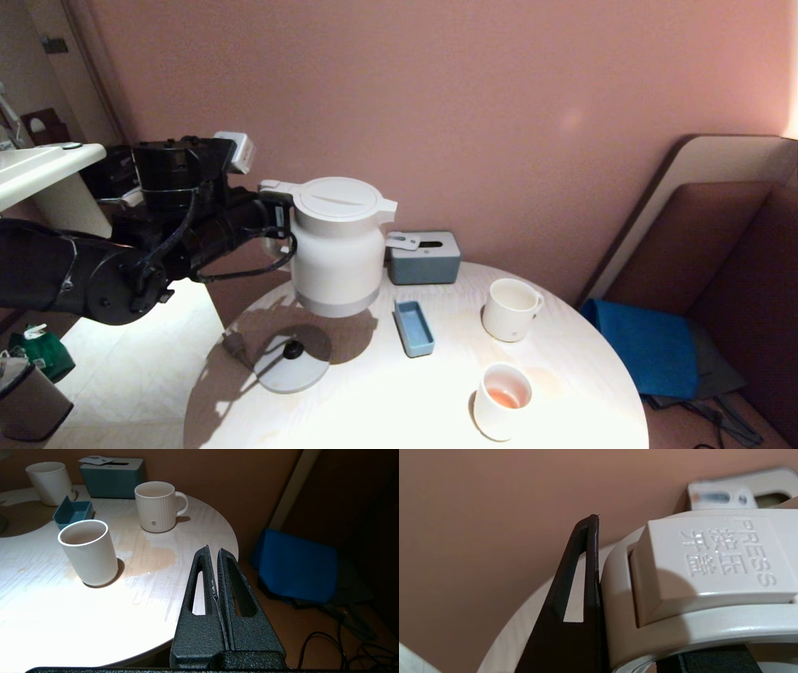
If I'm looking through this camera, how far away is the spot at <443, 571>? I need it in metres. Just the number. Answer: 0.470
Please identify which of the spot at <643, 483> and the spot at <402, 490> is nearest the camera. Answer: spot at <402, 490>
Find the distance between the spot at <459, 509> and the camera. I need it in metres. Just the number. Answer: 0.390
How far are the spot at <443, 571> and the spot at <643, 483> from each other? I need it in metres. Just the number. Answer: 0.325
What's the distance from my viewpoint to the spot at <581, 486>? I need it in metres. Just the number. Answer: 0.421
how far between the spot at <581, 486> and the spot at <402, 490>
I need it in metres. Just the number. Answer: 0.212
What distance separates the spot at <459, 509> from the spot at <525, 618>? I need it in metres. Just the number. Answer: 0.172
